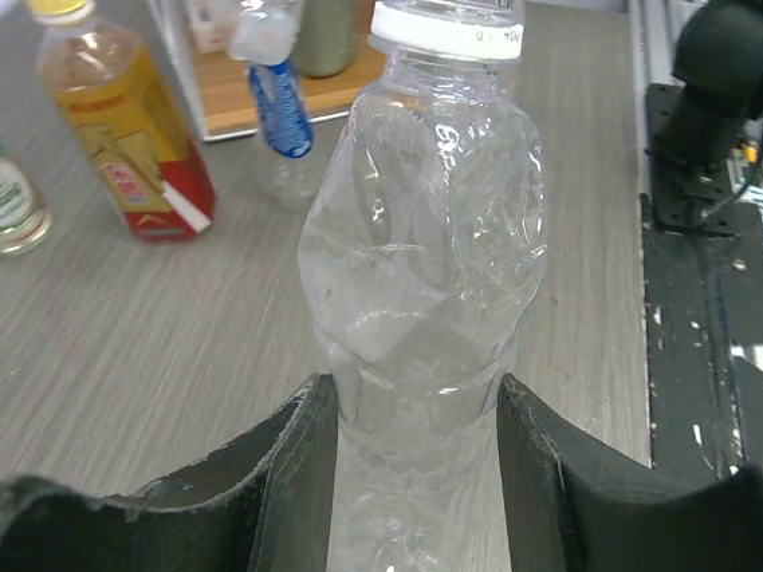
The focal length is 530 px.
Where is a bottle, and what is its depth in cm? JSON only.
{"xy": [97, 70], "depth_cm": 30.5}
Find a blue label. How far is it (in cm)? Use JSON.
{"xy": [275, 90], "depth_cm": 35.3}
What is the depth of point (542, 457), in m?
0.089
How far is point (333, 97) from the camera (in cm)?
50.7
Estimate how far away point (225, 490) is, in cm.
7.1
